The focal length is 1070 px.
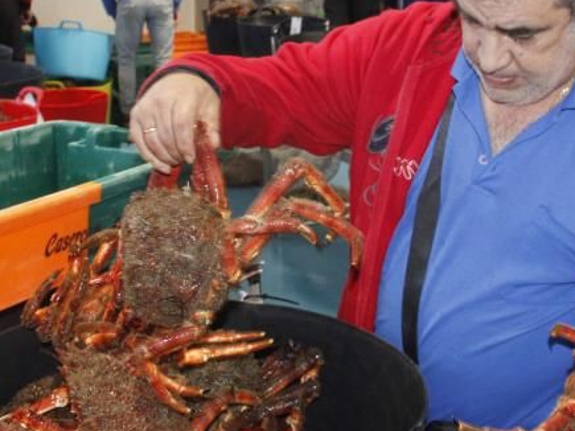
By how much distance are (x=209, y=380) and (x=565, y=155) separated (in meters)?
0.62

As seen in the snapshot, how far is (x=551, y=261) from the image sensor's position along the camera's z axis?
157 centimetres

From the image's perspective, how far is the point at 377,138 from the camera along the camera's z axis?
1698 millimetres

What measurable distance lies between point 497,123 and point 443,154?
10 cm

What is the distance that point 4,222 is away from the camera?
5.96 feet

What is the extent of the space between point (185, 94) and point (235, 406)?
474 mm

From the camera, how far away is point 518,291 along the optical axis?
158cm

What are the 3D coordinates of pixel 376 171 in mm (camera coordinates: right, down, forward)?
(140, -70, 1679)

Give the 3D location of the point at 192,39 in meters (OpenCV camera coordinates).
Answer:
(-0.78, -1.45, 8.74)

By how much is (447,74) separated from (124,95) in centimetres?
611

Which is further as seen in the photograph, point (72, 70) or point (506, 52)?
point (72, 70)

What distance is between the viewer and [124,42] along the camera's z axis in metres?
7.60

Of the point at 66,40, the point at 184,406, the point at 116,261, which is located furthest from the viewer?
the point at 66,40

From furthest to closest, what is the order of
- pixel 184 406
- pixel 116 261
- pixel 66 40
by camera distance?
pixel 66 40 → pixel 116 261 → pixel 184 406

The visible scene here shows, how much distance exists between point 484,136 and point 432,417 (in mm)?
446

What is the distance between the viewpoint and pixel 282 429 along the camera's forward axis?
63.5 inches

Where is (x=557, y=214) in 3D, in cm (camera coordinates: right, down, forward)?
(39, 0, 155)

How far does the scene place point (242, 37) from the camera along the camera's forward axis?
19.8 ft

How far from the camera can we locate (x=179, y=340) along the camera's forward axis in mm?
1480

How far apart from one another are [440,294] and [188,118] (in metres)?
0.46

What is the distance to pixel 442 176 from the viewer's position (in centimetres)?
161

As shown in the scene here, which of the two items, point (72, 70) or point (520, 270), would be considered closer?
point (520, 270)

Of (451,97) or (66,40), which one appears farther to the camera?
(66,40)
